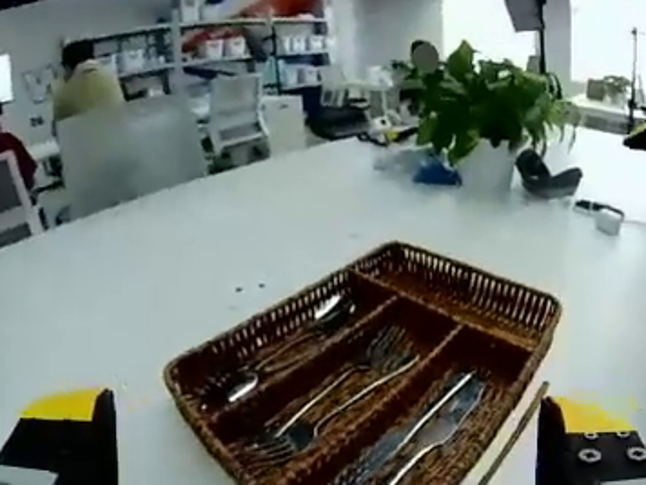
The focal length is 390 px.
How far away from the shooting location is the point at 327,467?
0.863ft

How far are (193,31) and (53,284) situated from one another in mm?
5004

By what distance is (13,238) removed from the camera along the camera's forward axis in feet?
4.778

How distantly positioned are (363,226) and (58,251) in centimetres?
65.1

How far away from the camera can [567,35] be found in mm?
3740

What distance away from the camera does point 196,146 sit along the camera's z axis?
1133 mm

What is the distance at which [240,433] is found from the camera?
0.310 m

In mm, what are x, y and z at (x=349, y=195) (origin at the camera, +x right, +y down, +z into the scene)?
(59, -104, 851)

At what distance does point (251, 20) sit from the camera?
185.79 inches

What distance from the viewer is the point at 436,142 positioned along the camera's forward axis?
2.506 feet

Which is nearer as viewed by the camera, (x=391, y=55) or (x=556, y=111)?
(x=556, y=111)

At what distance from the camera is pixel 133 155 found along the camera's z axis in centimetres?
103.1

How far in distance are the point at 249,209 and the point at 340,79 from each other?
4980mm

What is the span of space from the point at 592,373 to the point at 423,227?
40.7 cm

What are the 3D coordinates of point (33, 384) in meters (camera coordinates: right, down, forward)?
(-0.362, 0.185, 0.357)

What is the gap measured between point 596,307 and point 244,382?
0.449 metres

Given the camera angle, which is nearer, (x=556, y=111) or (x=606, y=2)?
(x=556, y=111)

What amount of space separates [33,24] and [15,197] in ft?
12.395

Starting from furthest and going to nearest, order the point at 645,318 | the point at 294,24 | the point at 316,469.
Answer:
the point at 294,24 → the point at 645,318 → the point at 316,469

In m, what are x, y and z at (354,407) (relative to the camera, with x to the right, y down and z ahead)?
(0.029, 0.156, 0.339)

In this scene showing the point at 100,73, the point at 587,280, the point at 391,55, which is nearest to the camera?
the point at 587,280

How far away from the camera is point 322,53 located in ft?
17.622

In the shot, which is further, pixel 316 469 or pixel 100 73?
pixel 100 73
